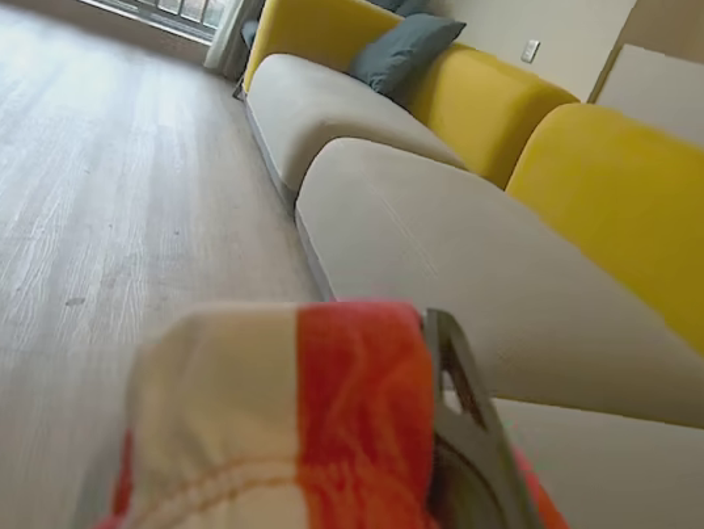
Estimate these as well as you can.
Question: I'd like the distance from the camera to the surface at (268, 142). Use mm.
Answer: Around 2186 mm.

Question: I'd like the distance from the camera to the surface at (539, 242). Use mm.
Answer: Around 1333 mm.

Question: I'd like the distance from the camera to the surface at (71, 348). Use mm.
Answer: Around 1112 mm.

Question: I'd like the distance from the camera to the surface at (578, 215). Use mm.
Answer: Around 1567 mm.

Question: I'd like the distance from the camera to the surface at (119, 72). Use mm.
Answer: Around 2816 mm.

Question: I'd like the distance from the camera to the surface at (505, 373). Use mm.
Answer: Around 833 mm.

